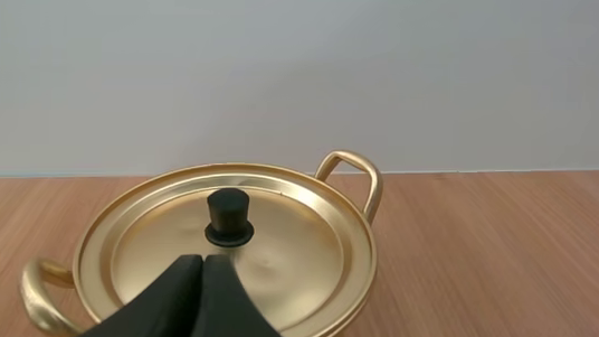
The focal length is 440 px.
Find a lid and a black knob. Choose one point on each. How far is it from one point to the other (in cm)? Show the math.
Lid: pixel (297, 242), depth: about 24.5 cm
Black knob: pixel (228, 230), depth: about 23.6 cm
Difference in the image plane: about 3.9 cm
Depth difference = 24.5 - 23.6 = 0.9 cm
Distance = sqrt(difference in the image plane^2 + depth difference^2) = sqrt(3.9^2 + 0.9^2) = 4.0 cm
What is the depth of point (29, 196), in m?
0.42
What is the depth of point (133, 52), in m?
0.39
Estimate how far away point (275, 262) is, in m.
0.23
